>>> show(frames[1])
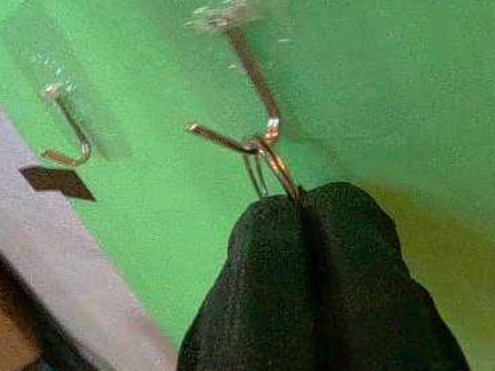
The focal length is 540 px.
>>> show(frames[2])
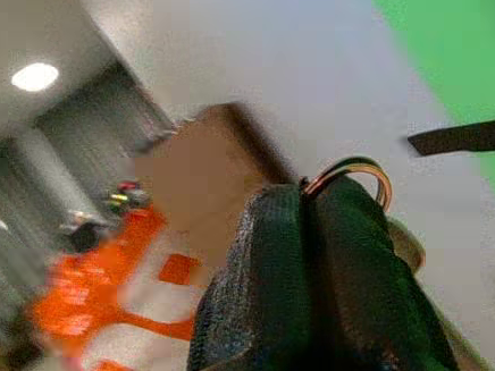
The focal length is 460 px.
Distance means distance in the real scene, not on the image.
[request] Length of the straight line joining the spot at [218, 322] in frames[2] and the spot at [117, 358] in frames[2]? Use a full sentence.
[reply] The distance from the spot at [218, 322] in frames[2] to the spot at [117, 358] in frames[2] is 74.7 cm.
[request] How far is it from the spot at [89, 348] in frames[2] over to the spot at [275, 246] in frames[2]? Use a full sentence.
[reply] The direct distance between the spot at [89, 348] in frames[2] and the spot at [275, 246] in frames[2] works out to 76.2 cm.
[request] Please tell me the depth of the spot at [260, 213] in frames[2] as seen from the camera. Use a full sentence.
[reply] Measured from the camera, the spot at [260, 213] in frames[2] is 7.8 cm away.
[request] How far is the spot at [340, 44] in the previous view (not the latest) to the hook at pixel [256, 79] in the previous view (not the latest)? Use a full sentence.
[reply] In the real scene, the spot at [340, 44] in the previous view (not the latest) and the hook at pixel [256, 79] in the previous view (not the latest) are separated by 2.0 cm, point to point.
